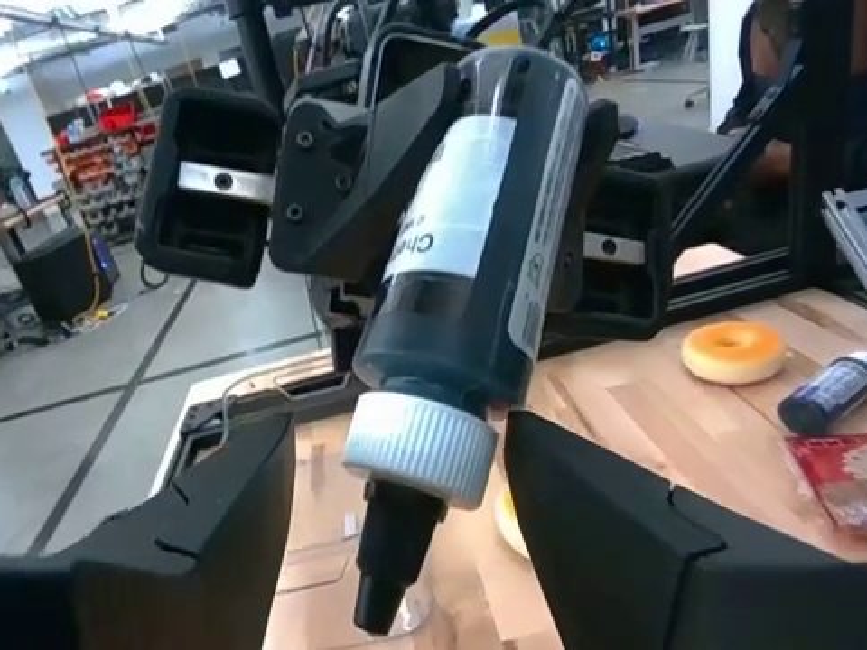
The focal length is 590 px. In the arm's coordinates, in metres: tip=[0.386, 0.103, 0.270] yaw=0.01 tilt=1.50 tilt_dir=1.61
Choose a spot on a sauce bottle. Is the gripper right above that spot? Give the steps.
Sauce bottle: pixel (472, 291)
Going straight down, the gripper lands at: (404, 432)
Gap right in the picture ≈ 0.018 m
Gap up in the picture ≈ 0.004 m
Picture right, in the arm's axes = (cos(yaw), sin(yaw)) = (cos(0.01), sin(0.01)) = (1.000, 0.010)
Picture up, in the arm's axes = (-sin(yaw), cos(yaw)) = (-0.010, 1.000)
Move = gap right × picture right + gap up × picture up = 0.018 × (1.000, 0.010) + 0.004 × (-0.010, 1.000) = (0.018, 0.004) m
Goal = tip + move = (0.386, 0.103) + (0.018, 0.004) = (0.404, 0.107) m
Distance to move = √(0.018² + 0.004²) = 0.018 m
Lined up (within 0.02 m)? 0.018 < 0.02, so yes
